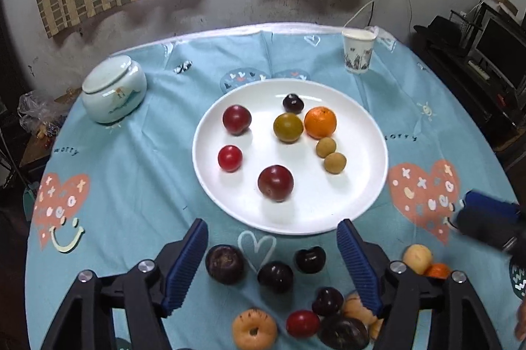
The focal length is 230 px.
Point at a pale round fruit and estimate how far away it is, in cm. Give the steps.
Location: (325, 147)
Opposite edges: (316, 153), (334, 141)
Size in the image = sqrt((334 - 316)^2 + (153 - 141)^2) = 22 px
Actual size ≈ 2.9 cm
Depth = focal length * actual size / size in the image = 230 * 2.9 / 22 = 30.3 cm
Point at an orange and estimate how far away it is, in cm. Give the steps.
Location: (319, 118)
Opposite edges: (304, 125), (336, 119)
Size in the image = sqrt((336 - 304)^2 + (125 - 119)^2) = 33 px
Actual size ≈ 4.5 cm
Depth = focal length * actual size / size in the image = 230 * 4.5 / 33 = 31.4 cm
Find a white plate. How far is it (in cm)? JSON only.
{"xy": [323, 198], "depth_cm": 26.6}
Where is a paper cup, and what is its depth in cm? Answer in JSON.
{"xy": [358, 42], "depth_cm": 37.5}
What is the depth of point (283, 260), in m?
0.228
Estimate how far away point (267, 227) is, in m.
0.215
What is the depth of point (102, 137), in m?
0.321
